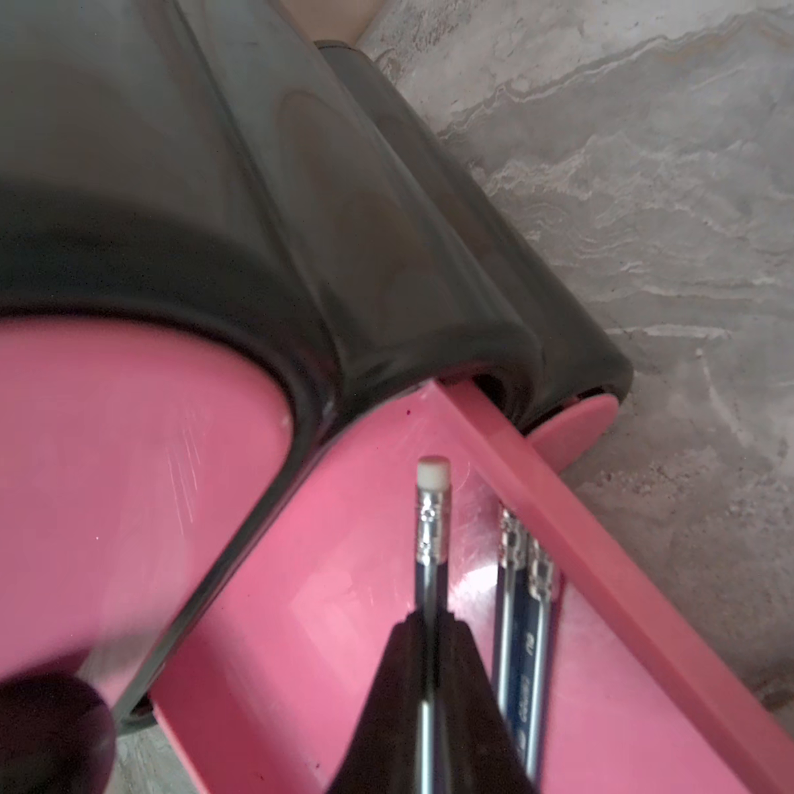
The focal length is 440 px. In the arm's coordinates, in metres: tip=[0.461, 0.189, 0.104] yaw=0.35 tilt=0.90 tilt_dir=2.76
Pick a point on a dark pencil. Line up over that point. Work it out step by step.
Dark pencil: pixel (433, 530)
Where the gripper would land: (608, 560)
Gap right in the picture ≈ 0.006 m (as if seen from straight overhead; perspective puts the point's pixel left of the landing spot)
Gap up in the picture ≈ 0.025 m
Picture right, in the arm's axes = (cos(yaw), sin(yaw)) = (cos(0.35), sin(0.35)) = (0.939, 0.343)
Picture up, in the arm's axes = (-sin(yaw), cos(yaw)) = (-0.343, 0.939)
Move = gap right × picture right + gap up × picture up = 0.006 × (0.939, 0.343) + 0.025 × (-0.343, 0.939) = (-0.003, 0.026) m
Goal = tip + move = (0.461, 0.189) + (-0.003, 0.026) = (0.458, 0.215) m
Distance to move = √((-0.003)² + 0.026²) = 0.026 m
Lined up before moving (within 0.02 m)? 0.026 ≥ 0.02, so no
